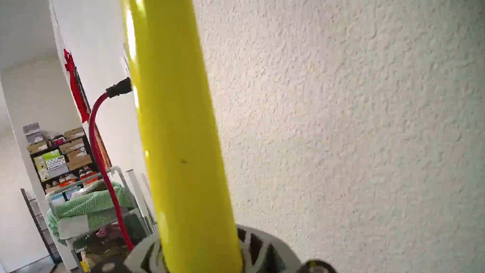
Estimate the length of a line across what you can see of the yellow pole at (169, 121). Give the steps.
True size: about 2.4 cm
Endpoints: (139, 127), (213, 113)
Size in the image = sqrt((213 - 139)^2 + (127 - 113)^2) = 75 px
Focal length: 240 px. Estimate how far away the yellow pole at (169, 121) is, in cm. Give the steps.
Distance from the camera = focal length * true size / size in the image = 240 * 2.4 / 75 = 7.7 cm
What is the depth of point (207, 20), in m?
0.23
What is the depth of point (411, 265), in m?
0.14
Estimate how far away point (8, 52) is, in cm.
262.9
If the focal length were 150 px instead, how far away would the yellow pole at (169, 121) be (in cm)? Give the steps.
Distance from the camera = focal length * true size / size in the image = 150 * 2.4 / 75 = 4.8 cm
